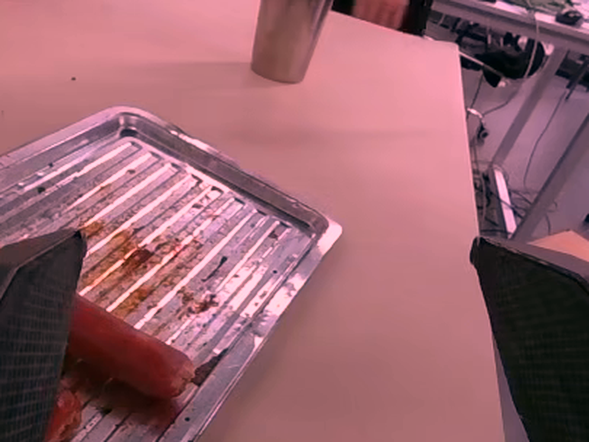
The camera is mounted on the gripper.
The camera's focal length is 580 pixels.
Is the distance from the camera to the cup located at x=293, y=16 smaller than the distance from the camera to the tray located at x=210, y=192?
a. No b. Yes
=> a
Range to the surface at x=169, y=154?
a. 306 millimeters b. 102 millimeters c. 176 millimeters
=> a
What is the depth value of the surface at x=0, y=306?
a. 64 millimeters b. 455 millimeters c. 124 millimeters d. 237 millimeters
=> a
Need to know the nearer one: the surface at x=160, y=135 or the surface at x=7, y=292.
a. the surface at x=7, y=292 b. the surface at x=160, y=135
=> a
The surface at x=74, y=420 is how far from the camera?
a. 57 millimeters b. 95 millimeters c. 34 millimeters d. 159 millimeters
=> d
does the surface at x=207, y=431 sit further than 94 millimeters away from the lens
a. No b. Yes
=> b
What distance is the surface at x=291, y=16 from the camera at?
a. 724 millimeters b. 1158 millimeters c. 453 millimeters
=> c
